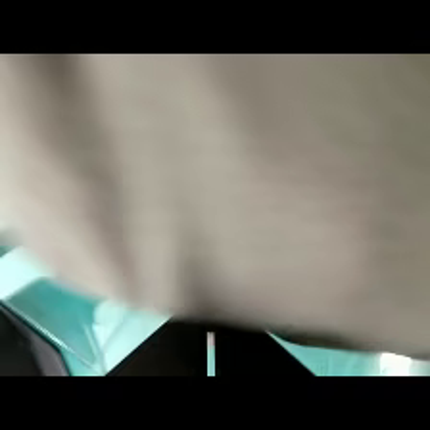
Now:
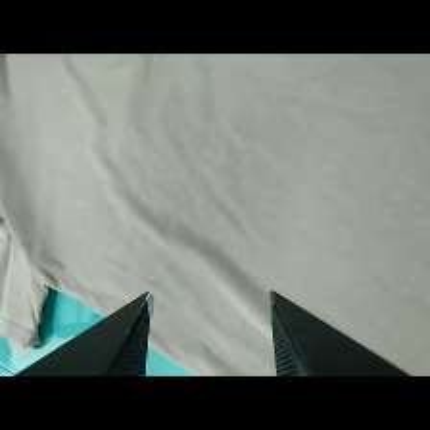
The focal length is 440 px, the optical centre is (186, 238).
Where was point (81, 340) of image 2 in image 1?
on the gripper
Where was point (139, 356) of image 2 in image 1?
on the gripper
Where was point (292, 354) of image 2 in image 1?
on the gripper
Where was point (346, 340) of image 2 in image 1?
on the gripper
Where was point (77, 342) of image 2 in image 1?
on the gripper
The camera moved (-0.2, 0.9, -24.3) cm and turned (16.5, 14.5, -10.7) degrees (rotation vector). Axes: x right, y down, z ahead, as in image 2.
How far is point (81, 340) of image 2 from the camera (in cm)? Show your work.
Match in image 1: it moves with the camera, so can't triangulate
Estimated depth ≈ 12.4 cm
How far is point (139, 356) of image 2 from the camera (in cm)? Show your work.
Match in image 1: it moves with the camera, so can't triangulate
Estimated depth ≈ 14.8 cm
